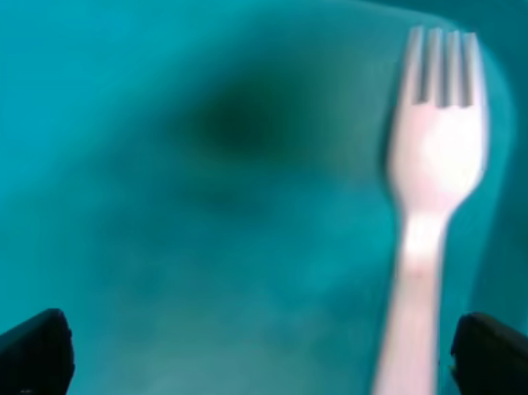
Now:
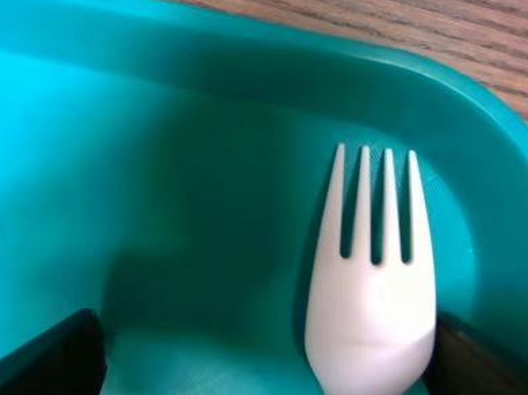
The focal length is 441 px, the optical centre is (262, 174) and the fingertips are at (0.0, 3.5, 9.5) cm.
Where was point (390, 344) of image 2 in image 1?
[455, 160]
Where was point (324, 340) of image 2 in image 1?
[404, 160]
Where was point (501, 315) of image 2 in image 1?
out of view
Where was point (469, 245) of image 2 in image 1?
[509, 104]
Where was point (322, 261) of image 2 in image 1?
[401, 105]
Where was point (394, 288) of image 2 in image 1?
[455, 123]
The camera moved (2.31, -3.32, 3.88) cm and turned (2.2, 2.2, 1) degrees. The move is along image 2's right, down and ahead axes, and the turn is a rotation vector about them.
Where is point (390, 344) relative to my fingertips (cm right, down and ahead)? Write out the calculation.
Same point in image 1: (455, 160)
Lens distortion: small
Without the rotation = (455, 160) rotated by (-2.2, -2.2, -1) degrees = (435, 174)
Disparity in y = 174 - 344 = -170 px
Pixels from centre = 174 - 174 = 0 px
Depth = (focal length × move down - pixels from centre × move ahead) / disparity = (441 × (-3.32) - 0 × 3.88) / (-170) = (-1464.12 - 0) / (-170) = -1464.12 / (-170) = 8.6 cm
Right of the camera = (x - centre x) × depth / focal length = (390 - 262) × 8.6 / 441 = 2.5 cm
Down from the camera = (y - centre y) × depth / focal length = (344 - 174) × 8.6 / 441 = 3.3 cm
Offset = (right, down, depth) - fingertips = (2.5, 3.3, 8.6) - (0.0, 3.5, 9.5) = (2.5, -0.2, -0.9) cm
Between the fingers? maybe
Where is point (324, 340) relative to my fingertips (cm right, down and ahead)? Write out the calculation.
Same point in image 1: (404, 160)
Lens distortion: small
Without the rotation = (404, 160) rotated by (-2.2, -2.2, -1) degrees = (385, 175)
Disparity in y = 175 - 340 = -165 px
Pixels from centre = 175 - 174 = 1 px
Depth = (focal length × move down - pixels from centre × move ahead) / disparity = (441 × (-3.32) - 1 × 3.88) / (-165) = (-1464.12 - 3.88) / (-165) = -1468 / (-165) = 8.9 cm
Right of the camera = (x - centre x) × depth / focal length = (324 - 262) × 8.9 / 441 = 1.3 cm
Down from the camera = (y - centre y) × depth / focal length = (340 - 174) × 8.9 / 441 = 3.4 cm
Offset = (right, down, depth) - fingertips = (1.3, 3.4, 8.9) - (0.0, 3.5, 9.5) = (1.3, -0.1, -0.6) cm
Between the fingers? yes
